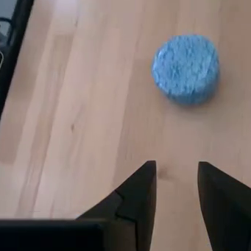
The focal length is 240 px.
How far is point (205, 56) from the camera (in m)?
0.203
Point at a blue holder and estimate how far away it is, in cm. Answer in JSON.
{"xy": [185, 68], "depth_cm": 20.5}
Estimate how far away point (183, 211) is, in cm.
21.2
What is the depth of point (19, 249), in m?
0.034
